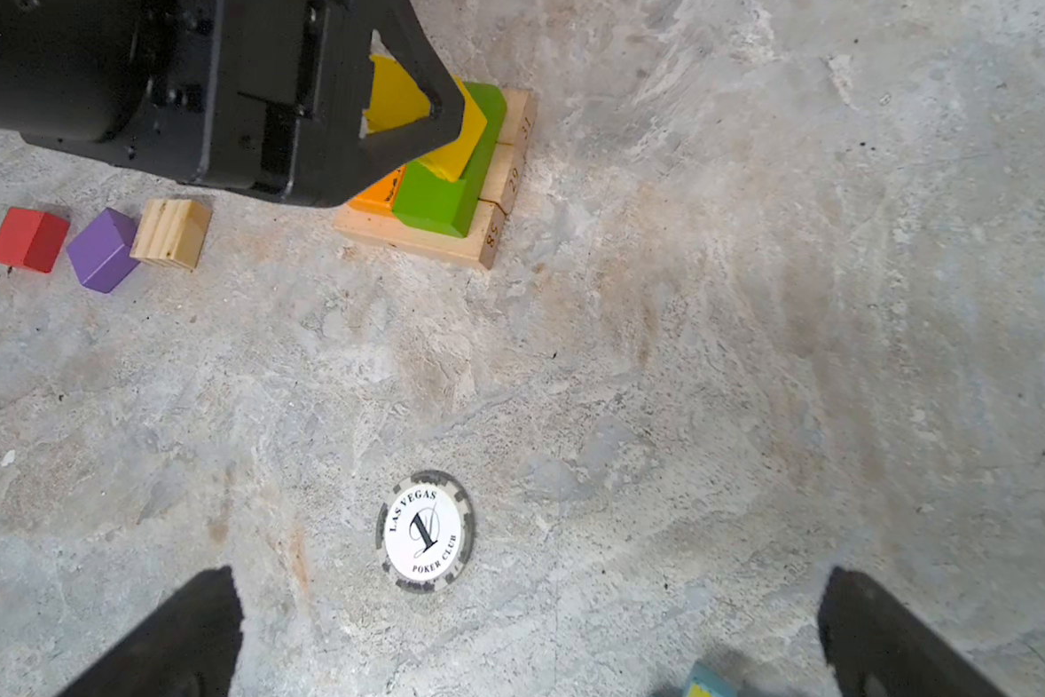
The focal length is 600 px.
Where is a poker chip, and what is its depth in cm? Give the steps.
Position in the image: (423, 528)
Endpoints: (376, 531), (474, 531)
Apparent size = 474 - 376 = 98 px
Physical size ~ 4.0 cm
Depth = focal length * physical size / apparent size = 600 * 4.0 / 98 = 24.5 cm
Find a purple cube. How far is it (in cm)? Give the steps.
Position in the image: (98, 251)
Endpoints: (84, 228), (129, 273)
Apparent size = sqrt((129 - 84)**2 + (273 - 228)**2) = 64 px
Physical size ~ 3.3 cm
Depth = focal length * physical size / apparent size = 600 * 3.3 / 64 = 30.9 cm
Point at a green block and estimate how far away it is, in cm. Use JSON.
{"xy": [435, 203], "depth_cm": 24.1}
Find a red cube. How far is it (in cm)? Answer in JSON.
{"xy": [33, 233], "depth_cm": 32.8}
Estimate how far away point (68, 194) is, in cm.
35.1
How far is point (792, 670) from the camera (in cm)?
18.7
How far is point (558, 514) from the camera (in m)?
0.221
